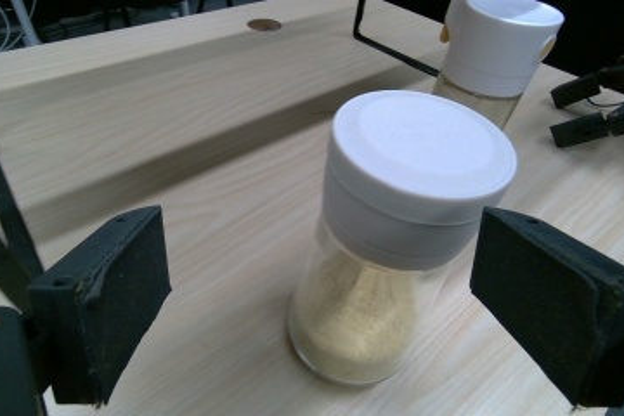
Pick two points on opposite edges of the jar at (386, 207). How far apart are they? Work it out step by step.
Physical span ≈ 13.6 cm
Edge pixels: (299, 354), (450, 103)
Span in the image = √((450 - 299)² + (354 - 103)²) = 293 px
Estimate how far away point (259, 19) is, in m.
0.549
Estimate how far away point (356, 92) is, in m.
0.408
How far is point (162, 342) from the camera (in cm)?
19.8
